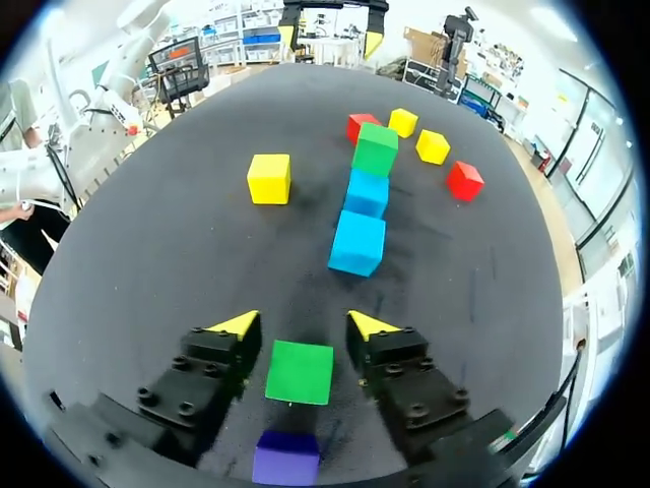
Question: Any idea how wide the blue cube at (358, 249) is in millimeters? Answer in JSON.
Answer: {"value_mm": 31}

Question: So how far away from us is the yellow cube at (269, 172) in this picture in millimeters? Answer in JSON.
Answer: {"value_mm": 156}

